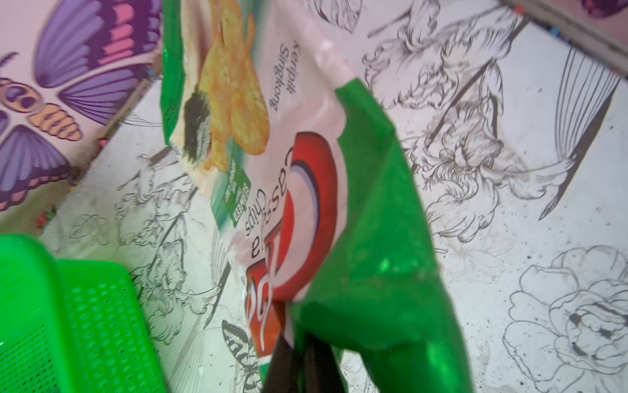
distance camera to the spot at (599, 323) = 18.2 centimetres
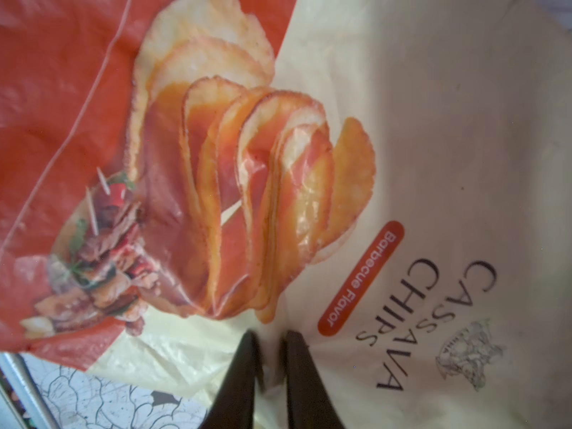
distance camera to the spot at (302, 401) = 6.4 centimetres
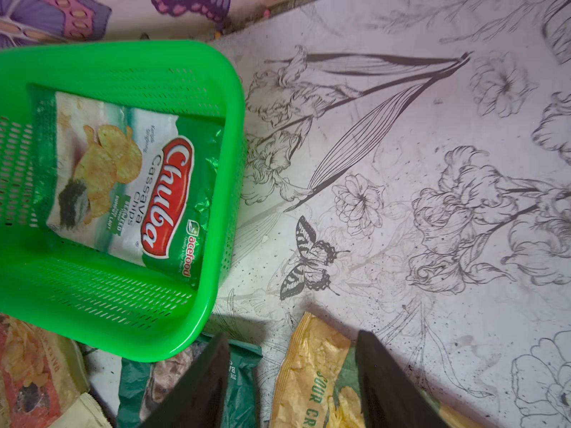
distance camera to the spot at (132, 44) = 23.3 centimetres
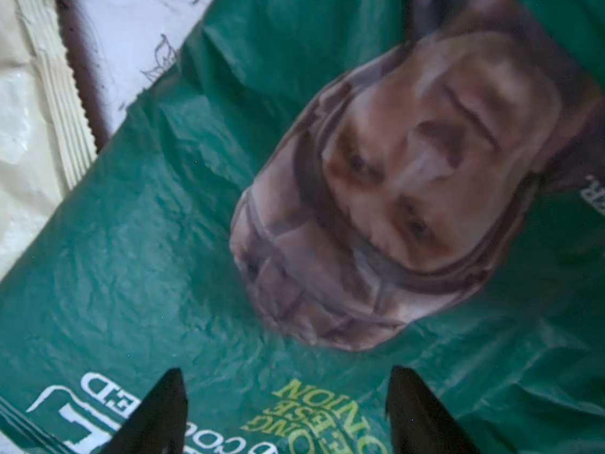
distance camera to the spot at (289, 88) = 9.2 centimetres
